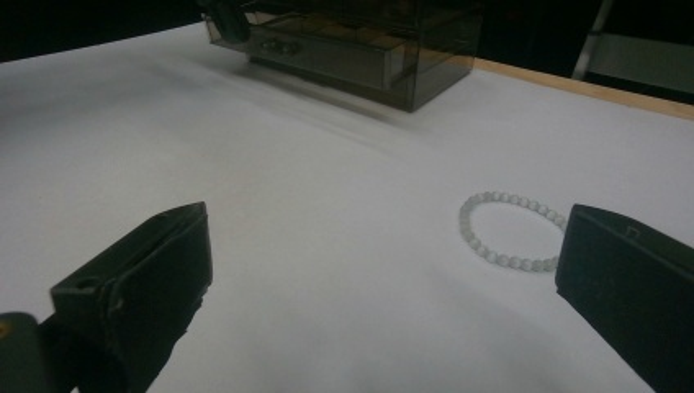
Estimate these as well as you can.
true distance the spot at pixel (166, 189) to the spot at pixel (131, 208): 24 mm.
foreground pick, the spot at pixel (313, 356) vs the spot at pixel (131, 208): The spot at pixel (313, 356).
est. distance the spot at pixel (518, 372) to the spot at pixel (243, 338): 117 mm.
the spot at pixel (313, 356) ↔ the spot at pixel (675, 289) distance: 125 mm.
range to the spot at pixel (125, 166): 262 mm.
